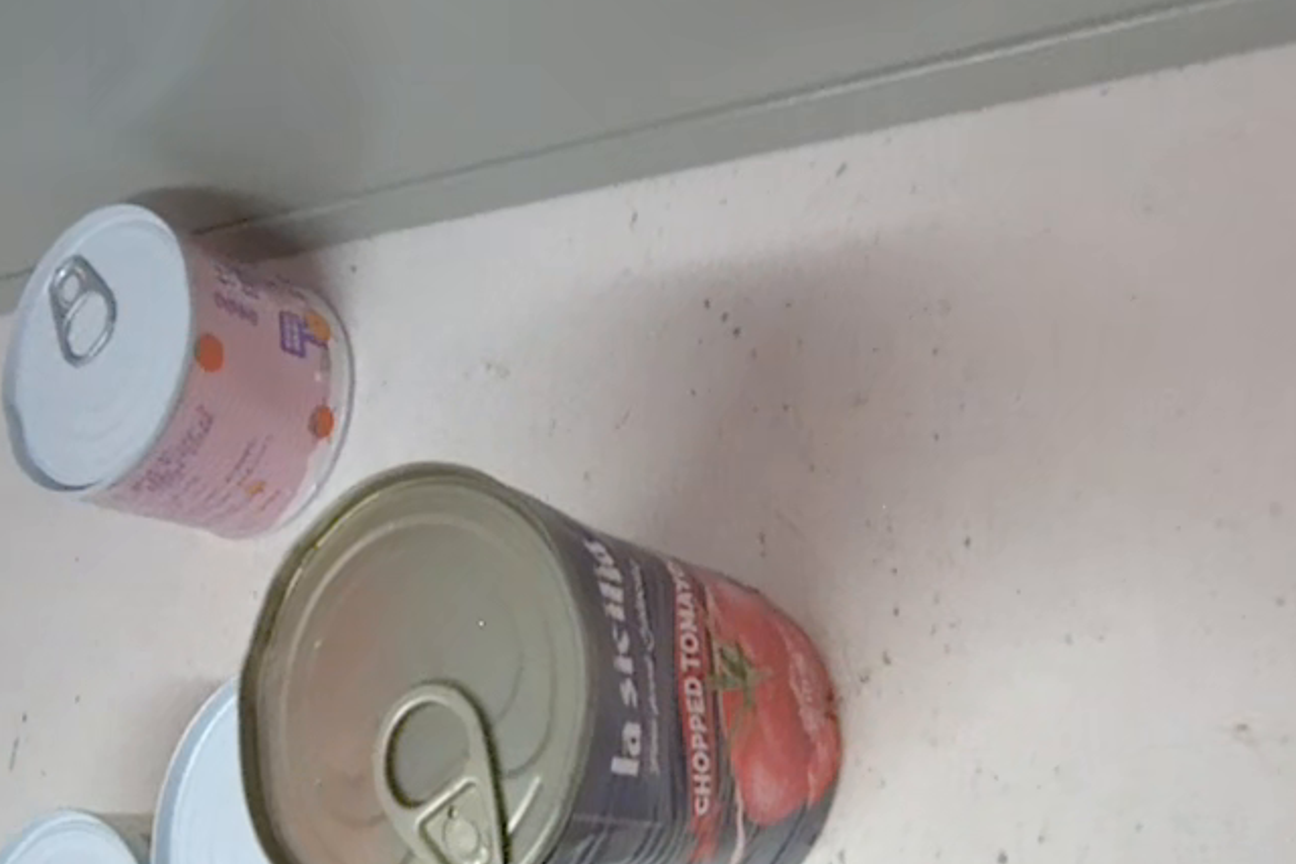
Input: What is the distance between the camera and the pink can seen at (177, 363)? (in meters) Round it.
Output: I'd estimate 0.34 m.
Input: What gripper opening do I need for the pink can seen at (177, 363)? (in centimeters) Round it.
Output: Just about 9 cm.
